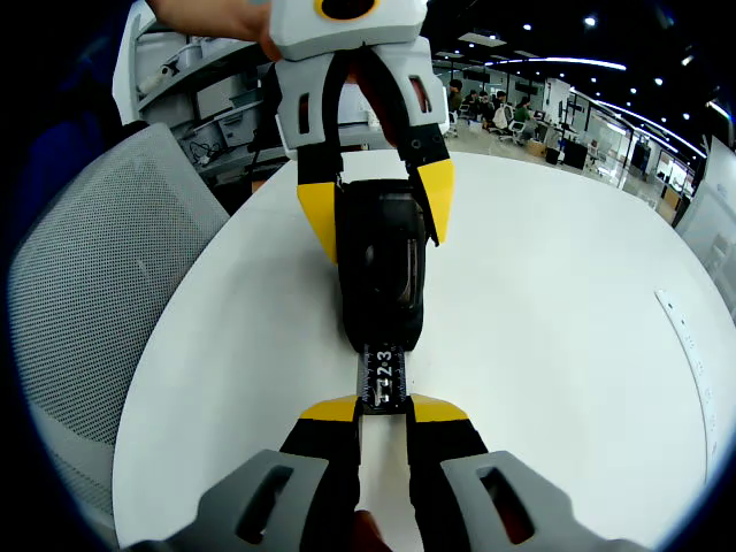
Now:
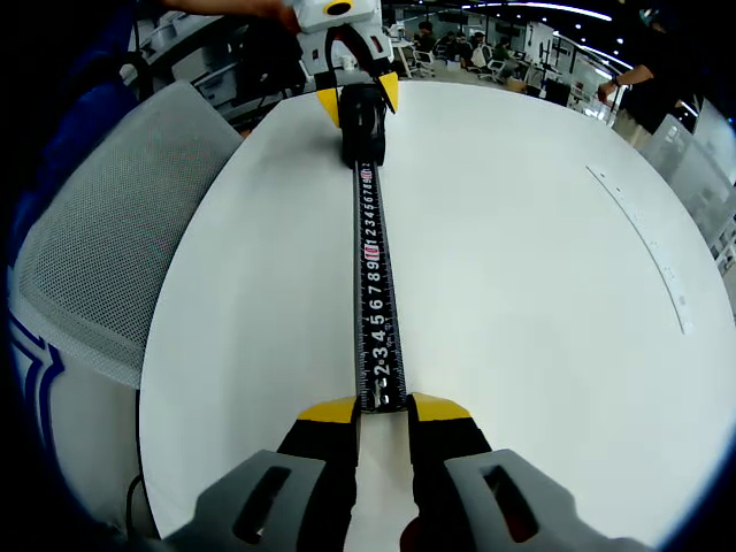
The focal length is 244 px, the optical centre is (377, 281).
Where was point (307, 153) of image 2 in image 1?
[295, 277]
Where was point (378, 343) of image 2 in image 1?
moved
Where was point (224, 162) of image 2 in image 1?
[200, 248]
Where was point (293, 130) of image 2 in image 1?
[288, 218]
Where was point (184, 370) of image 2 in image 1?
out of view
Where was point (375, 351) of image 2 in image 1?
moved
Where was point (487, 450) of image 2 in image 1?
on the gripper
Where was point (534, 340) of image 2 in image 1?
out of view
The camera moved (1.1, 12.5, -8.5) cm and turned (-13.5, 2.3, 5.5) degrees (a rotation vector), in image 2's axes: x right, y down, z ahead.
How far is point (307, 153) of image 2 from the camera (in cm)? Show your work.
Same point in image 1: (295, 277)
Lens distortion: too large to triangulate
Depth by eye ≈ 28.0 cm
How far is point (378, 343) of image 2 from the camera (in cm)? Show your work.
Same point in image 1: it moved, so can't triangulate
Depth by eye ≈ 13.2 cm
